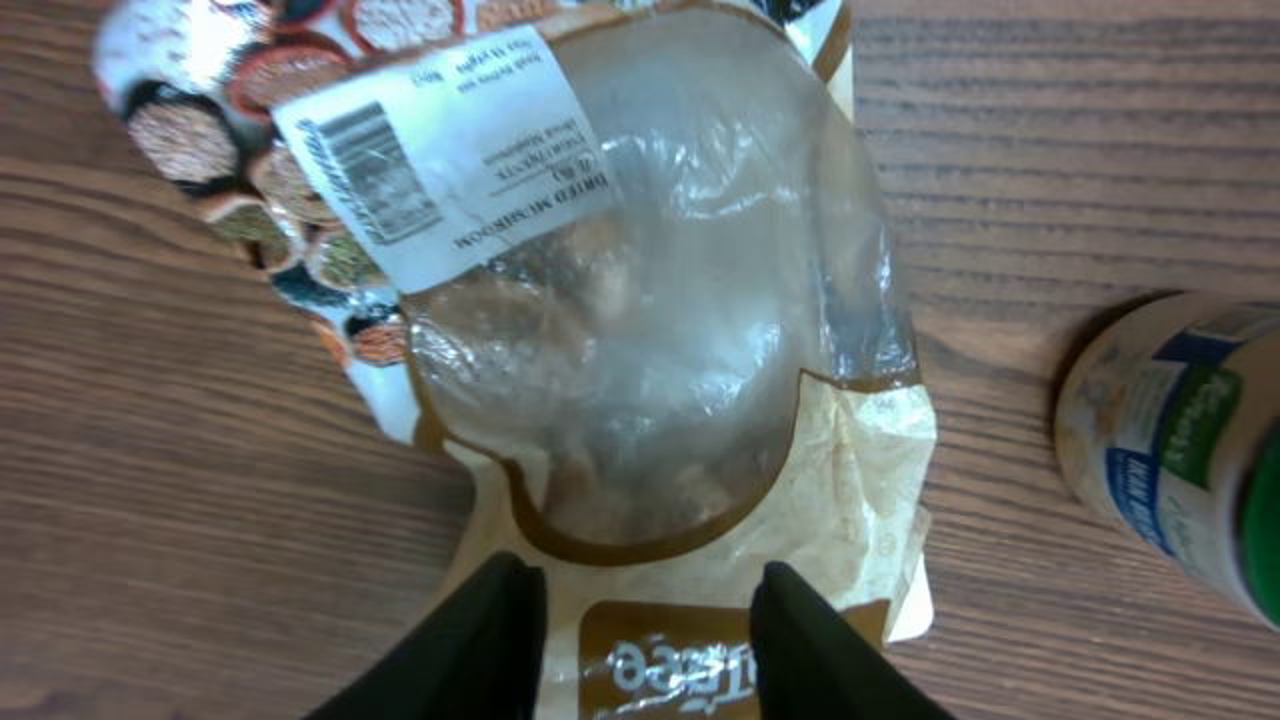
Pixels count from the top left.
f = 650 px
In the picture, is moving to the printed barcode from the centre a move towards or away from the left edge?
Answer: towards
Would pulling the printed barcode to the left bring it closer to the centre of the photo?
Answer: no
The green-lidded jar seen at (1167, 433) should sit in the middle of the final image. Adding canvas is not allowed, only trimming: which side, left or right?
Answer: left
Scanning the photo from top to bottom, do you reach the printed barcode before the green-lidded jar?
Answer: yes
